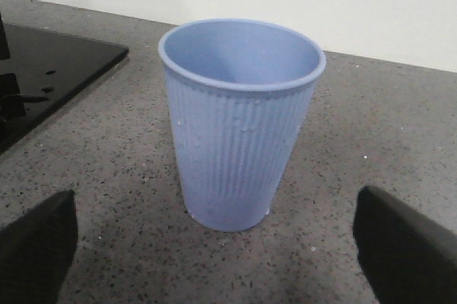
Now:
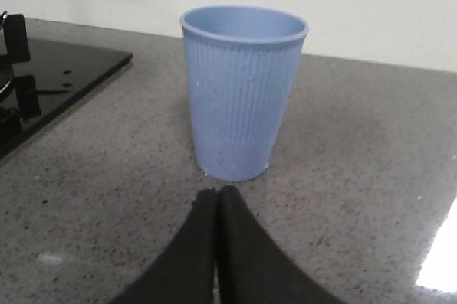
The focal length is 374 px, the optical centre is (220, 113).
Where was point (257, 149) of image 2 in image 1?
[254, 202]
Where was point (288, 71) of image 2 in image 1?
[296, 116]
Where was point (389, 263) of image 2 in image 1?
out of view
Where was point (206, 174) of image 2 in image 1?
[193, 220]
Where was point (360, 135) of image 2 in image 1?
[385, 166]
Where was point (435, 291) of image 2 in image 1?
out of view
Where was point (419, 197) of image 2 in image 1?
hidden
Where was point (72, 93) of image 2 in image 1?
[52, 100]
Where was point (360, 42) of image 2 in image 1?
[390, 40]
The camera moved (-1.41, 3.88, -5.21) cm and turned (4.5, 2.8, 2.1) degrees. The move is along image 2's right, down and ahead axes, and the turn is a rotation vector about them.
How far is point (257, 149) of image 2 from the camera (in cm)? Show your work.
Same point in image 1: (254, 202)
Lens distortion: small
Corrected for the turn = (254, 202) rotated by (-4.5, -2.8, -2.1) degrees = (240, 232)
Shift in y = 232 - 149 = 83 px
Pixels from centre = 232 - 113 = 119 px
Depth = (focal length × move down - pixels from centre × move ahead) / shift = (374 × 3.88 - 119 × (-5.21)) / 83 = (1451.12 - (-619.99)) / 83 = 2071.11 / 83 = 25.0 cm
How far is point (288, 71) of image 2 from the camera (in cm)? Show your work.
Same point in image 1: (296, 116)
Lens distortion: small
Corrected for the turn = (296, 116) rotated by (-4.5, -2.8, -2.1) degrees = (278, 143)
Shift in y = 143 - 71 = 72 px
Pixels from centre = 143 - 113 = 30 px
Depth = (focal length × move down - pixels from centre × move ahead) / shift = (374 × 3.88 - 30 × (-5.21)) / 72 = (1451.12 - (-156.3)) / 72 = 1607.42 / 72 = 22.3 cm
